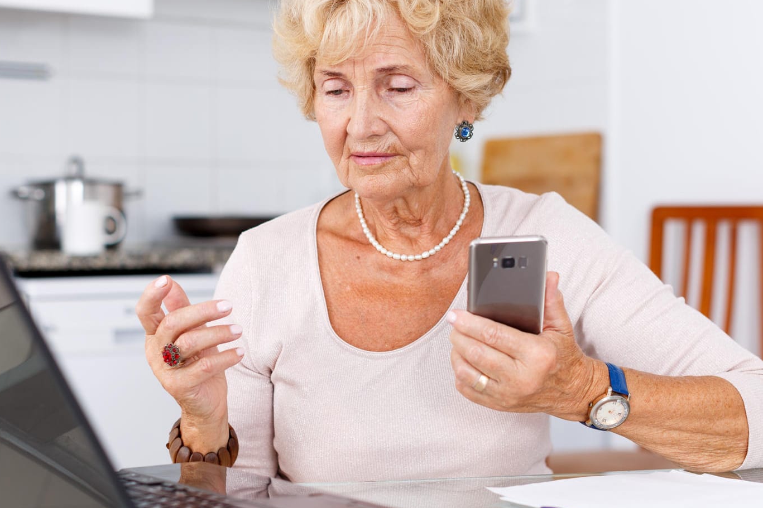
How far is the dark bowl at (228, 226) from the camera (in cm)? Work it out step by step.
Opposite edges: (172, 219), (272, 219)
Physical span ≈ 31.2 cm
Span in pixels = 272 − 172 = 100 px
Focal length ≈ 910 px
Distance from the camera = focal length × physical span / span in pixels = 910 × 31.2 / 100 = 283.9 cm
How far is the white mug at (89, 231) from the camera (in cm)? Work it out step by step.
Opposite edges: (60, 227), (126, 227)
Physical span ≈ 18.6 cm
Span in pixels = 126 − 60 = 66 px
Distance from the camera = focal length × physical span / span in pixels = 910 × 18.6 / 66 = 256.5 cm
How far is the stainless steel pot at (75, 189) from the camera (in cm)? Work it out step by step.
Opposite edges: (9, 193), (140, 193)
Physical span ≈ 38.5 cm
Span in pixels = 140 − 9 = 131 px
Distance from the camera = focal length × physical span / span in pixels = 910 × 38.5 / 131 = 267.4 cm
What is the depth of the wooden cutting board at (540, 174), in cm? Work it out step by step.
Opposite edges: (480, 176), (601, 176)
Physical span ≈ 38.4 cm
Span in pixels = 601 − 480 = 121 px
Distance from the camera = focal length × physical span / span in pixels = 910 × 38.4 / 121 = 288.8 cm
